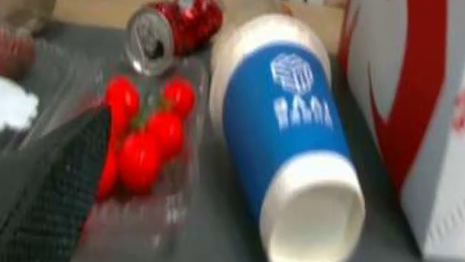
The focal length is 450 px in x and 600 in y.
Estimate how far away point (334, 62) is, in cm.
55.8
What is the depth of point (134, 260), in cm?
25.5
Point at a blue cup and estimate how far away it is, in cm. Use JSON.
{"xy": [274, 110], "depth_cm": 26.2}
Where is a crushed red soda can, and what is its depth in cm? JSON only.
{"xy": [166, 30], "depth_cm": 45.6}
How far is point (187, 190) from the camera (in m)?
0.25
